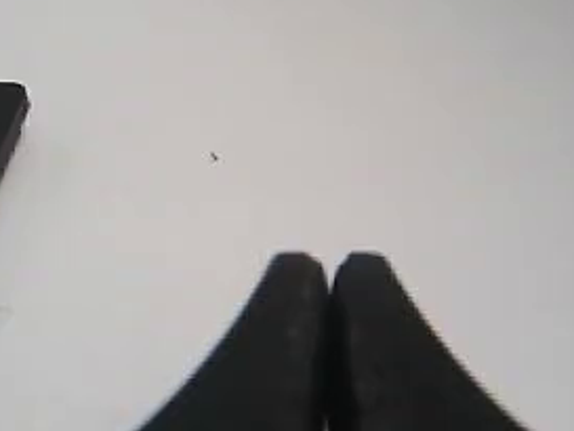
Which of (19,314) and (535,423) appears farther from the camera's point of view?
(19,314)

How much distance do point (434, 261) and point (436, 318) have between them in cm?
2.8

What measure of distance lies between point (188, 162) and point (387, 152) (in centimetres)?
8.1

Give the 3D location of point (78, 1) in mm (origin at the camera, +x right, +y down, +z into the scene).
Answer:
(-105, -108, 519)

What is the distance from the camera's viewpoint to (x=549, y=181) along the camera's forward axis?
41.0cm

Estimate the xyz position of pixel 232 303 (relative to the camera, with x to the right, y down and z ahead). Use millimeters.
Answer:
(-18, 29, 356)

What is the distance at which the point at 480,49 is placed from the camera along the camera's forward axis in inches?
19.19

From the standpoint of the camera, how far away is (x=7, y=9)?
0.510 metres

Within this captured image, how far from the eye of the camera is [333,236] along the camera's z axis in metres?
0.383

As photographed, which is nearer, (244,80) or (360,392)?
(360,392)

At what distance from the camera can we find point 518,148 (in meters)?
0.427

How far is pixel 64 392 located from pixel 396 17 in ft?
0.881

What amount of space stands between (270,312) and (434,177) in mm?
316

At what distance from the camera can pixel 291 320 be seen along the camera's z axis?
0.324 feet

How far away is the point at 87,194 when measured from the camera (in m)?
0.399

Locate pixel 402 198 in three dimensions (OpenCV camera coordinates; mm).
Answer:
(45, -6, 401)

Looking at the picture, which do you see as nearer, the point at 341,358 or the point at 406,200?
the point at 341,358

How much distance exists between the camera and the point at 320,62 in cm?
47.7

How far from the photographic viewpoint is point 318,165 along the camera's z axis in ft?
1.366

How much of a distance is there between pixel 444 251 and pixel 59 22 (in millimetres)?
235

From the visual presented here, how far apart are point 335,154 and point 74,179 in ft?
0.340

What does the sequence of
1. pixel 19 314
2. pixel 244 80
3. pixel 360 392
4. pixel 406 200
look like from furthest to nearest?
pixel 244 80, pixel 406 200, pixel 19 314, pixel 360 392

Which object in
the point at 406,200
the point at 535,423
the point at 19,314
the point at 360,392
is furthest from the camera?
the point at 406,200
